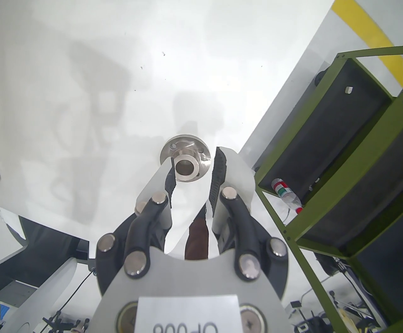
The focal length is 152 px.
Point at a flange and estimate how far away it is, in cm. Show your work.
Position in the image: (184, 144)
Opposite edges: (169, 139), (204, 175)
Apparent size = sqrt((204 - 169)**2 + (175 - 139)**2) = 50 px
Real size ~ 5.4 cm
Distance from the camera = focal length * real size / apparent size = 152 * 5.4 / 50 = 16.4 cm
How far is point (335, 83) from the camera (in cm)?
55.9
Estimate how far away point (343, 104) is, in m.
0.599
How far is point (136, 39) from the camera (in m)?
0.121
